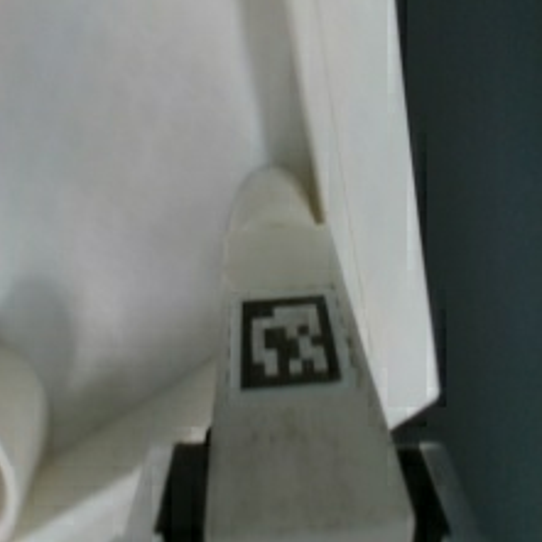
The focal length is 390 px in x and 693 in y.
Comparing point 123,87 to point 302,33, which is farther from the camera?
point 123,87

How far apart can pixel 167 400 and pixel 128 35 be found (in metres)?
0.08

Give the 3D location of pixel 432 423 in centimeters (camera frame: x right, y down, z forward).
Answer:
(7.4, 3.9, 17.7)

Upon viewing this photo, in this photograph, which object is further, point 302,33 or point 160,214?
point 160,214

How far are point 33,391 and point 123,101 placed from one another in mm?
74

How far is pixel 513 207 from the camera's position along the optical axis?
0.15m

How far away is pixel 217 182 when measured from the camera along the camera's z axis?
0.471 ft

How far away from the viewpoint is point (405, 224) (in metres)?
0.12

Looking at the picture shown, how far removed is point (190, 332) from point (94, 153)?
51 mm

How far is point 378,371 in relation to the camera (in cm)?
13.7

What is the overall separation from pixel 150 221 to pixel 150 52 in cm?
3.5

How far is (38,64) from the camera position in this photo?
13.1cm

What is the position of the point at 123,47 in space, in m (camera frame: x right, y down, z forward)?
(-0.050, -0.043, 0.132)

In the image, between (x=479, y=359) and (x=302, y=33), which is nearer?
(x=302, y=33)

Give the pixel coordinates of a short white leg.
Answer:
(290, 364)

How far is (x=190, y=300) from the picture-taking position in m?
0.15

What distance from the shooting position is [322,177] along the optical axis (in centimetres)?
12.0

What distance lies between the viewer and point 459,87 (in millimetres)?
143
